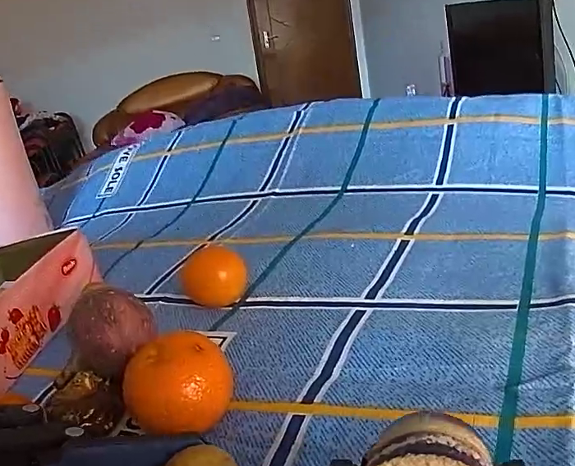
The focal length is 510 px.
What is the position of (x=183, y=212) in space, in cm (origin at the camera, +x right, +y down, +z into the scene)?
(-9.9, -2.2, 47.4)

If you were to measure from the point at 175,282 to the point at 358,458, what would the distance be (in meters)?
0.206

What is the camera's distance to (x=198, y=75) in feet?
13.118

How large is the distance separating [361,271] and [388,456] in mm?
196

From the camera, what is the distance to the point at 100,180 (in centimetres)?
60.6

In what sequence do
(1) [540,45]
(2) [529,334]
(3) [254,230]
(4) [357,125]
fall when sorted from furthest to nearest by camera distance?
(1) [540,45] > (4) [357,125] > (3) [254,230] > (2) [529,334]

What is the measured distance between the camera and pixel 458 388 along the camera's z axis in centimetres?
17.7

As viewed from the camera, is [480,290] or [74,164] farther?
[74,164]

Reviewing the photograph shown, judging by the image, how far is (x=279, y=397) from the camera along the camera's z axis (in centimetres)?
20.2

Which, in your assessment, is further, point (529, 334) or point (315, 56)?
point (315, 56)

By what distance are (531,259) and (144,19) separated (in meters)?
4.487

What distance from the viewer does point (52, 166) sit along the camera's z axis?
3814 mm

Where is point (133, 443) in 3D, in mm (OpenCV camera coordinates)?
(-52, 63, 147)

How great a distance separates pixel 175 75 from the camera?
13.500 ft

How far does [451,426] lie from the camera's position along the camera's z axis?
0.342ft

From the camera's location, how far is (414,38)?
304.4 centimetres

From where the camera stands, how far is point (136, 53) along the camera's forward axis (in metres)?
4.127

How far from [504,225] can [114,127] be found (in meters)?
3.971

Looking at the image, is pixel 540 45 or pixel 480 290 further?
pixel 540 45

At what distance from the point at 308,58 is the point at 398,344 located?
451.9cm

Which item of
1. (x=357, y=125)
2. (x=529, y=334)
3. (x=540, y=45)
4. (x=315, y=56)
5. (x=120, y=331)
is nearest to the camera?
(x=529, y=334)

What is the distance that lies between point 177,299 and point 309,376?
0.129m

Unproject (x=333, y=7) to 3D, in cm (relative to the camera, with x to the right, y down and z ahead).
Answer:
(29.5, -206.3, 428.1)
